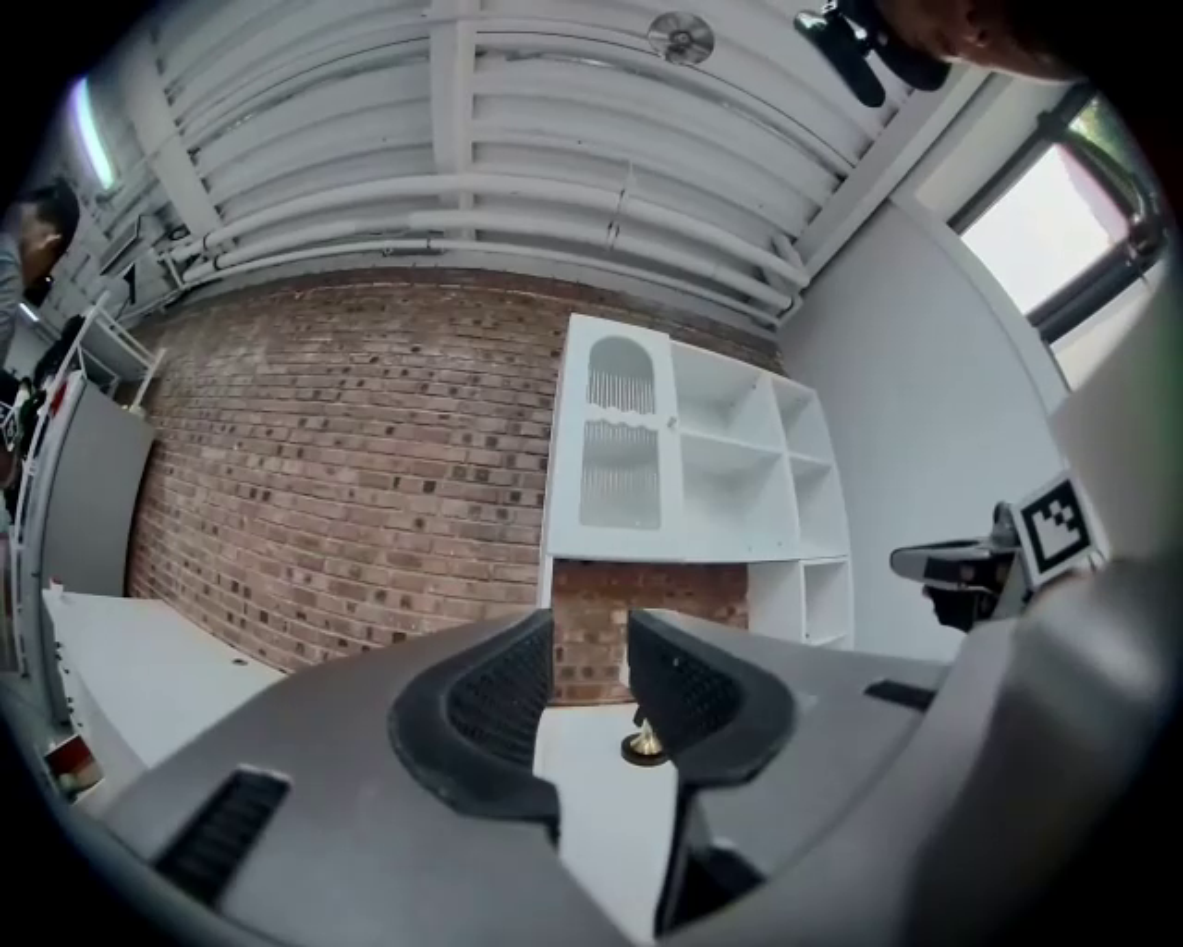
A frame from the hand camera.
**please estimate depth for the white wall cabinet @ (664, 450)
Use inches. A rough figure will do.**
Estimated at 26 inches.

